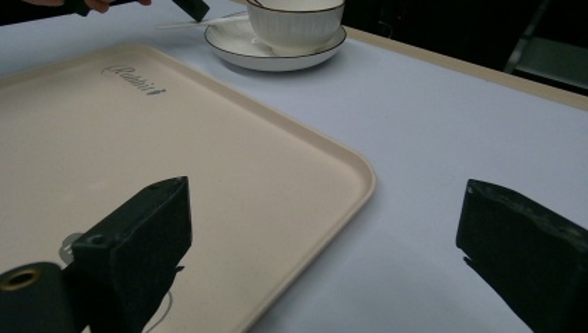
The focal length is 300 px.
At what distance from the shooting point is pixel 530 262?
6.8 cm

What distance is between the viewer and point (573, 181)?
239mm

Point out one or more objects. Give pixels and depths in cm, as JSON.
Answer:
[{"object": "tray", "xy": [208, 151], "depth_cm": 25.3}]

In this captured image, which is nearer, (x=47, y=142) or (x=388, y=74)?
(x=47, y=142)

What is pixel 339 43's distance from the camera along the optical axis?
14.23 inches

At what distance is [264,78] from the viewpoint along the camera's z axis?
0.353m

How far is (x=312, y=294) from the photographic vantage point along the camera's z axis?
0.171 meters

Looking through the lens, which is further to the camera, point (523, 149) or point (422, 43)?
point (422, 43)

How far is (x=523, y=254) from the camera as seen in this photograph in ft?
0.230

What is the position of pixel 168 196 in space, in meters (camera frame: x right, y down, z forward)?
(-0.032, 0.008, 0.077)

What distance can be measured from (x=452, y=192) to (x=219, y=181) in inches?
6.99

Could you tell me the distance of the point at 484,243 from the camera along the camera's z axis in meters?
0.082

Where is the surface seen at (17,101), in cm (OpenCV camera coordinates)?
(-28.2, -6.5, 30.5)

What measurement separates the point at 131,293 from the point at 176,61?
342 millimetres

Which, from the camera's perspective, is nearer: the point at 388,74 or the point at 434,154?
the point at 434,154

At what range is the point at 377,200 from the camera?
0.729 feet

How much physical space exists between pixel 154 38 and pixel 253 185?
0.336 meters

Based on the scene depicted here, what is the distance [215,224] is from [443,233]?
15.2 cm
